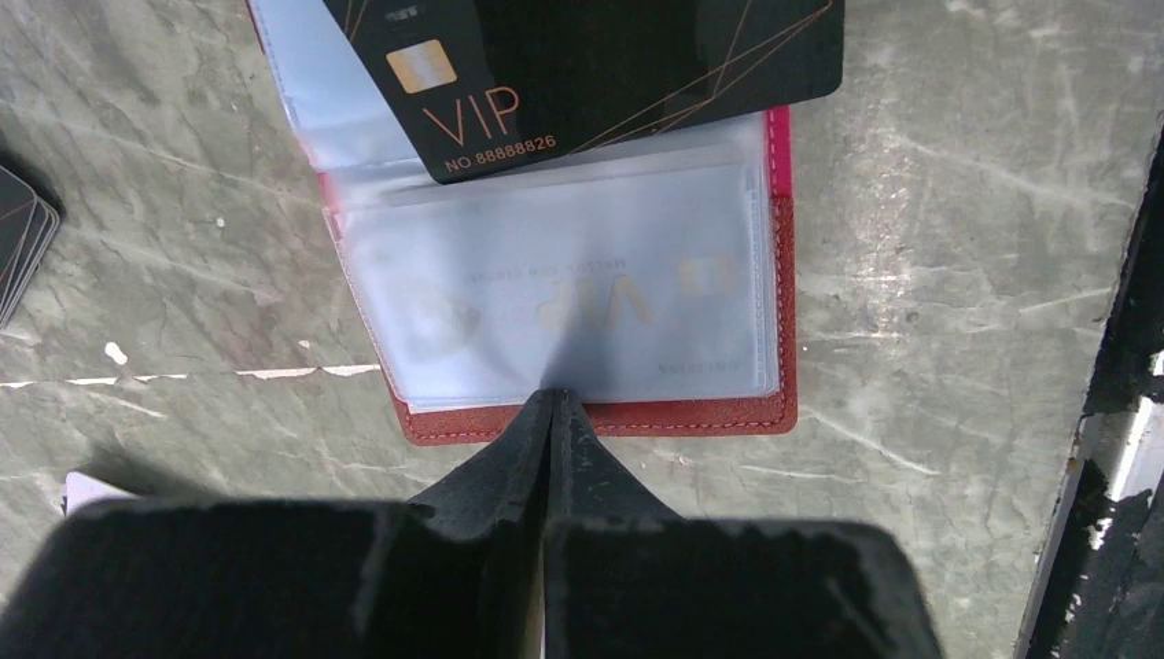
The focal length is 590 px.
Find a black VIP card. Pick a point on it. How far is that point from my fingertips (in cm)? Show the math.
Where the fingertips would meet: pixel (556, 402), depth ≈ 14.9 cm
Black VIP card: pixel (523, 81), depth ≈ 11.2 cm
Ahead = object depth - fingertip depth = 11.2 - 14.9 = -3.7 cm
Right of the fingertips ≈ -0.5 cm
Down from the fingertips ≈ -6.5 cm
Straight-line distance = sqrt(ahead^2 + right^2 + down^2) = sqrt((-3.7)^2 + (-0.5)^2 + (-6.5)^2) = 7.5 cm
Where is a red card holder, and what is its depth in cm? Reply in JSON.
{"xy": [737, 415], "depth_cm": 14.7}
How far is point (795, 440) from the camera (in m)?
0.15
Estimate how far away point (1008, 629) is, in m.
0.17
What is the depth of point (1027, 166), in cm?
11.8
